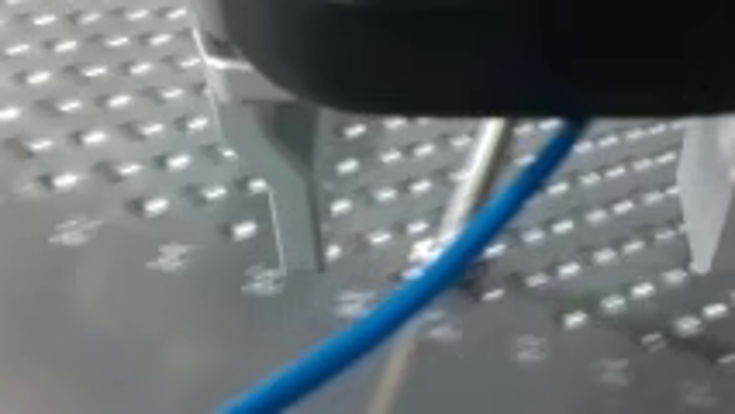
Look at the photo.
What is the depth value of the thin upright post at x=481, y=174? A rough figure will do.
9 in
20 in — is the point at x=143, y=343 closer than that to the camera? True or false?
True
depth of the point at x=91, y=408
A rough figure will do.
7 in
